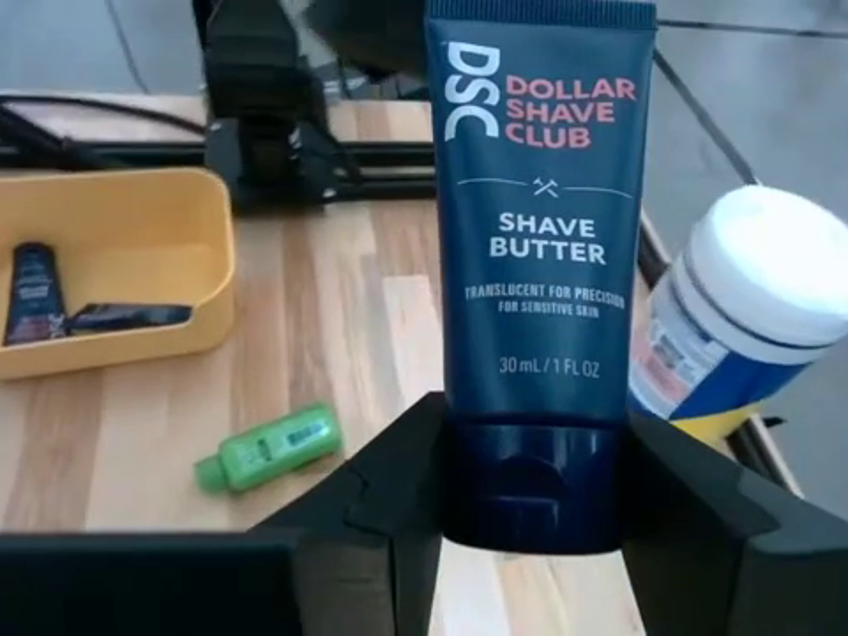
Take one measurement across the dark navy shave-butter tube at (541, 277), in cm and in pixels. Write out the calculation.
Real span ≈ 3.1 cm
Edges: (442, 277), (633, 277)
Apparent span = 633 - 442 = 191 px
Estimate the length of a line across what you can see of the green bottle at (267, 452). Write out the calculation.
Real span ≈ 3.7 cm
Edges: (256, 426), (277, 475)
Apparent span = √((277 - 256)² + (475 - 426)²) = 53 px
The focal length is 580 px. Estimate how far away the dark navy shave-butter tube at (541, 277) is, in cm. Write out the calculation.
Distance from the camera = focal length × real span / apparent span = 580 × 3.1 / 191 = 9.4 cm
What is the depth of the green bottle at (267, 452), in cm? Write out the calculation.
Distance from the camera = focal length × real span / apparent span = 580 × 3.7 / 53 = 40.5 cm
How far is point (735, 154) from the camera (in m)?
2.592
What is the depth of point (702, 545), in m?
0.068
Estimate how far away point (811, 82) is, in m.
3.197
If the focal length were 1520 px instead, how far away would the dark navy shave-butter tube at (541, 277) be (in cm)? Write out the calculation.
Distance from the camera = focal length × real span / apparent span = 1520 × 3.1 / 191 = 24.7 cm
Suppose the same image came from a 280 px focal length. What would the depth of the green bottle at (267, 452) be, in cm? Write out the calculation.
Distance from the camera = focal length × real span / apparent span = 280 × 3.7 / 53 = 19.5 cm
